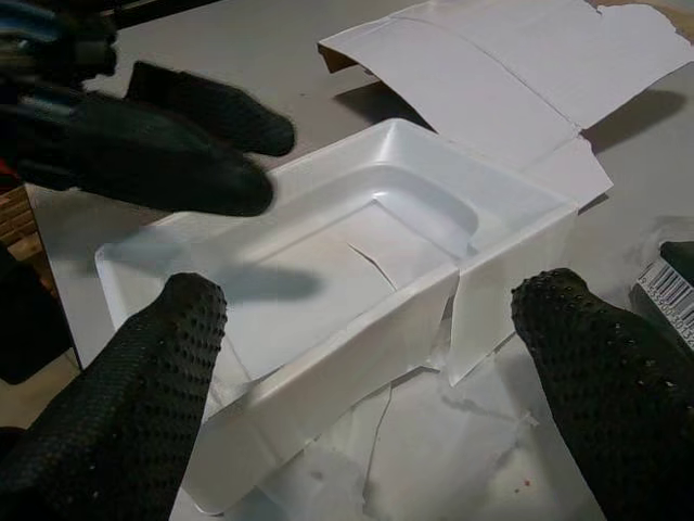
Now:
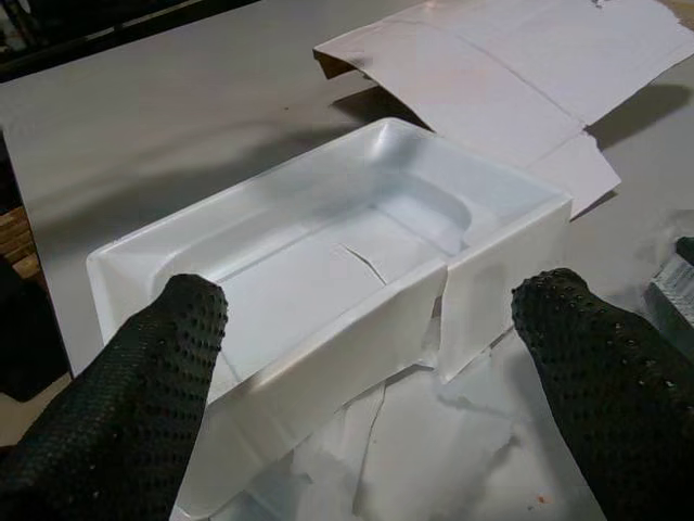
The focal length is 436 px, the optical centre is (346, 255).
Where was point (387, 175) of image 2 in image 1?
[393, 175]
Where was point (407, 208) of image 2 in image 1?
[412, 210]
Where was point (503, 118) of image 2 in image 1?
[509, 122]
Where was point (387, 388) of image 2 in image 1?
[394, 388]
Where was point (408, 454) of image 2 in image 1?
[416, 455]
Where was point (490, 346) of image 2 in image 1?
[495, 350]
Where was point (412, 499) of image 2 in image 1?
[420, 499]
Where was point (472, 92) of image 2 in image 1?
[478, 94]
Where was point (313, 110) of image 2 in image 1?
[317, 105]
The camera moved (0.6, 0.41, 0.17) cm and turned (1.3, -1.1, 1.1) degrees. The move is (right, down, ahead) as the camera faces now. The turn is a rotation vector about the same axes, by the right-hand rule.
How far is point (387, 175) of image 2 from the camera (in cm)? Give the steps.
Same point in image 1: (393, 175)
Lens distortion: small
Corrected for the turn = (393, 175) rotated by (-1.3, 1.1, -1.1) degrees = (400, 184)
Shift in x = 400 - 387 = 13 px
Pixels from centre = 400 - 346 = 54 px
Depth = (focal length * move right - pixels from centre * move ahead) / shift = (436 * 0.6 - 54 * 0.17) / 13 = (261.6 - 9.18) / 13 = 252.42 / 13 = 19.4 cm
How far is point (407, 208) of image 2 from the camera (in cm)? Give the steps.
Same point in image 1: (412, 210)
Lens distortion: small
Corrected for the turn = (412, 210) rotated by (-1.3, 1.1, -1.1) degrees = (420, 219)
Shift in x = 420 - 407 = 13 px
Pixels from centre = 420 - 346 = 74 px
Depth = (focal length * move right - pixels from centre * move ahead) / shift = (436 * 0.6 - 74 * 0.17) / 13 = (261.6 - 12.58) / 13 = 249.02 / 13 = 19.2 cm
